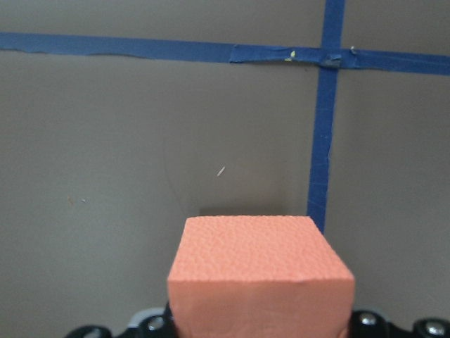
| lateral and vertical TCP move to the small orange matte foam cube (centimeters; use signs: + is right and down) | 0, -3 |
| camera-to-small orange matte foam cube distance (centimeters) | 11 |
